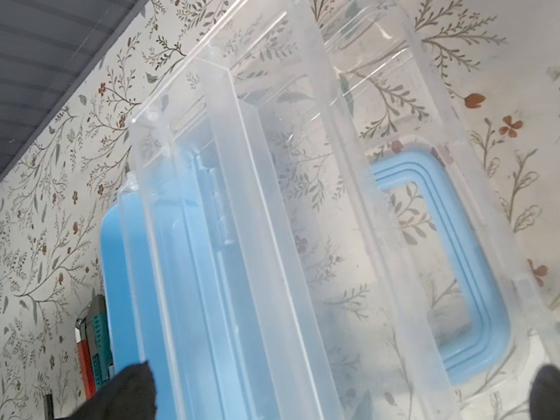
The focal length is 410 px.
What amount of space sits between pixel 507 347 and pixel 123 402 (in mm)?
198

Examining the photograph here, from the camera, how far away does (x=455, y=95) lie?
23.2 centimetres

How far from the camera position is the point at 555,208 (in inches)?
7.70

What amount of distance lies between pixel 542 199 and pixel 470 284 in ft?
0.195

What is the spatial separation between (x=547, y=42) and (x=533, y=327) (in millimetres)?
144

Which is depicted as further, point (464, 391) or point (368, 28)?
point (368, 28)

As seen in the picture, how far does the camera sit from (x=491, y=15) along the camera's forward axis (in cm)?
21.5

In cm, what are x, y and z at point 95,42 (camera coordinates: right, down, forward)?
(-26.4, -23.2, 61.6)

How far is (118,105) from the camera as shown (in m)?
0.536

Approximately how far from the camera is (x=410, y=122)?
25.4 cm

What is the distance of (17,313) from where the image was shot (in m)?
0.739

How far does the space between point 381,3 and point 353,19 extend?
0.083 ft

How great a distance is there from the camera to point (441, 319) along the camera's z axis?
0.791 feet

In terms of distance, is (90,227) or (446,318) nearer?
(446,318)

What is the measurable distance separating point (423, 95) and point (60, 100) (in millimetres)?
630

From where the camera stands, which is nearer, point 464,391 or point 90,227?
point 464,391

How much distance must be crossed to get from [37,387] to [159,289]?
516 millimetres

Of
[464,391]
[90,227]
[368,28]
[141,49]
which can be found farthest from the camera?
[90,227]

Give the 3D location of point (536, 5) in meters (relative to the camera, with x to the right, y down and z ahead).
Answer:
(0.143, -0.106, 0.197)

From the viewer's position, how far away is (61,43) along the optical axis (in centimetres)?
60.6

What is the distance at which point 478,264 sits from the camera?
0.728ft

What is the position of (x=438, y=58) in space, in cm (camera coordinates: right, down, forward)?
(10.1, -9.1, 23.9)

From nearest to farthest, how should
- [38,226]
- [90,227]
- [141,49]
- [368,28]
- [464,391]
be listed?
[464,391], [368,28], [141,49], [90,227], [38,226]
